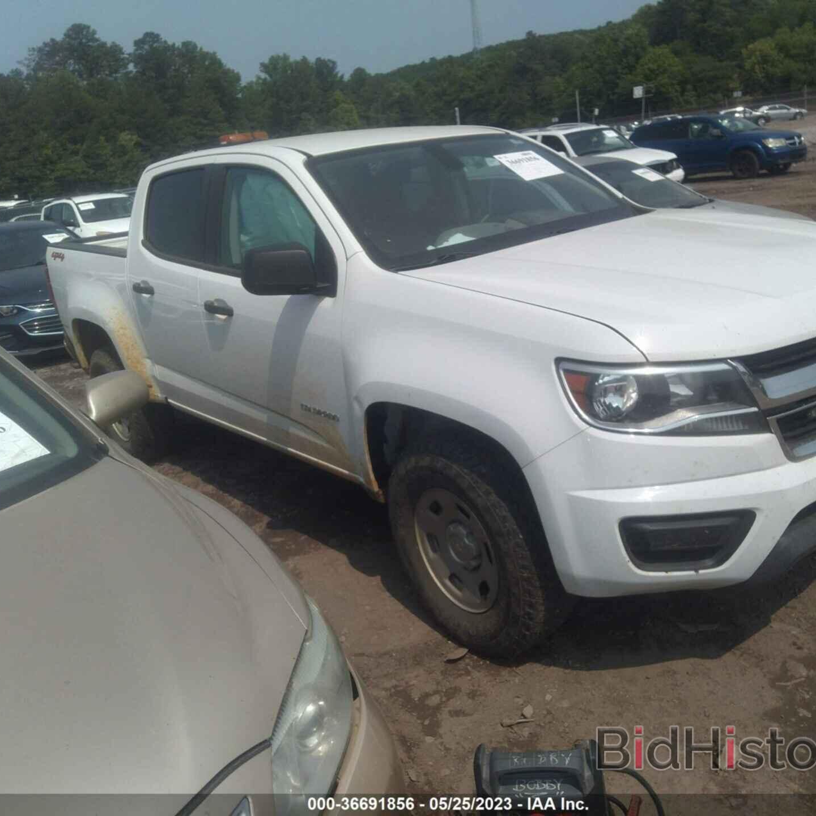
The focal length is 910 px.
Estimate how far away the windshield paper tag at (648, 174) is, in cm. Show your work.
Opposite edges: (632, 170), (665, 176)
Physical size ≈ 36.8 cm
Size in the image = √((665 − 632)² + (176 − 170)²) = 34 px
Distance from the camera = focal length × physical size ÷ size in the image = 910 × 36.8 ÷ 34 = 984.9 cm
